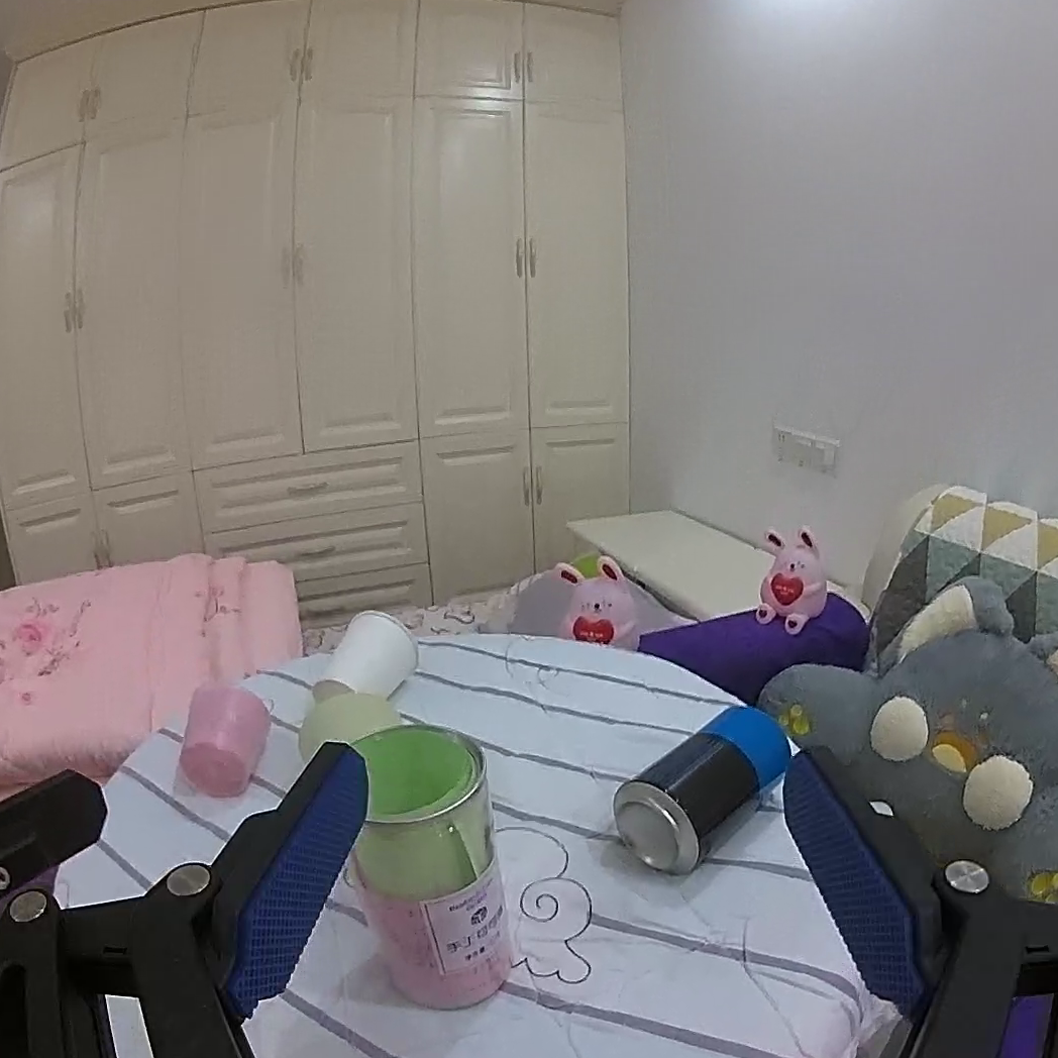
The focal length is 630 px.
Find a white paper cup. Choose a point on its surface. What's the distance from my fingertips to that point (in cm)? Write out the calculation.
Where the fingertips would meet: at (577, 761), depth ≈ 12.9 cm
White paper cup: at (373, 661), depth ≈ 49.2 cm
Ahead = object depth - fingertip depth = 49.2 - 12.9 = 36.3 cm
Right of the fingertips ≈ -16.4 cm
Down from the fingertips ≈ 2.3 cm
Distance = sqrt(ahead^2 + right^2 + down^2) = sqrt(36.3^2 + (-16.4)^2 + 2.3^2) = 39.9 cm
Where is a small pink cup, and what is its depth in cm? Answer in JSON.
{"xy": [227, 725], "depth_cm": 39.4}
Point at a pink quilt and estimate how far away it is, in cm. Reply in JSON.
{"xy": [65, 670], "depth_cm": 84.6}
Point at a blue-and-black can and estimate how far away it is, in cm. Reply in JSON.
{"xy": [670, 816], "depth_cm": 32.1}
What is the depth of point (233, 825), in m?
0.362
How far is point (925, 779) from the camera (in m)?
0.698
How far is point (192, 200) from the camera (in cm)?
142.6
